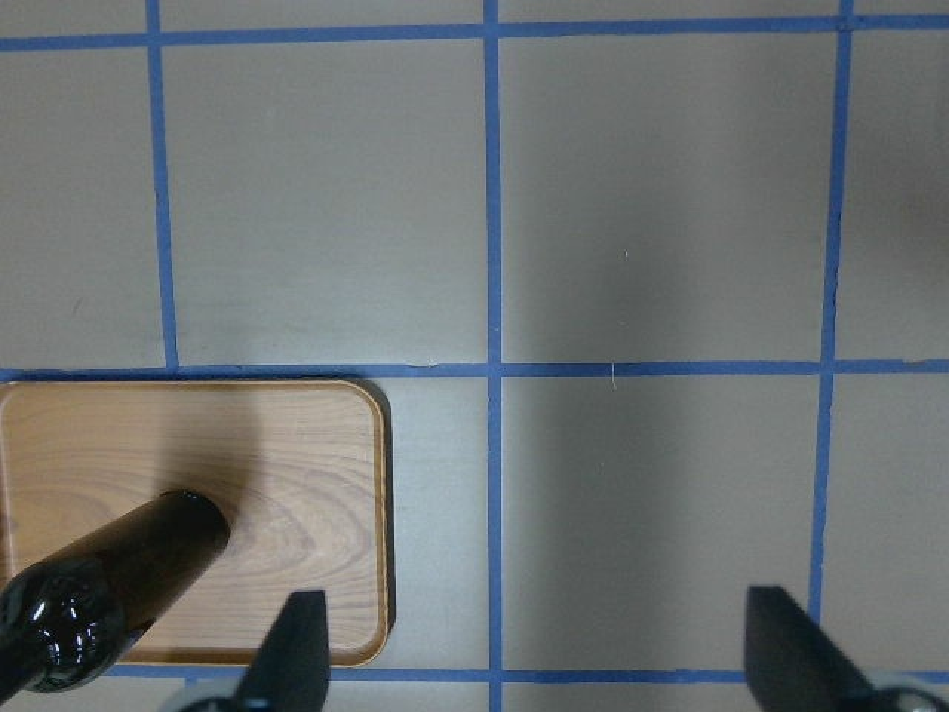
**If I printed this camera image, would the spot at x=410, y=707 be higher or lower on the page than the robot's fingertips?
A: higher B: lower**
B: lower

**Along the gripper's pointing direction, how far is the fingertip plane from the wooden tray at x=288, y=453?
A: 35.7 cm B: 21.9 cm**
A: 35.7 cm

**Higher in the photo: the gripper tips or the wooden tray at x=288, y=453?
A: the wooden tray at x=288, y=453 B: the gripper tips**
A: the wooden tray at x=288, y=453

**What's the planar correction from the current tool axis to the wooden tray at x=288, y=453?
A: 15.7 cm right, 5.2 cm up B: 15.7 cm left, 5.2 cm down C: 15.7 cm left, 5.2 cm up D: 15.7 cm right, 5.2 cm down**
B: 15.7 cm left, 5.2 cm down

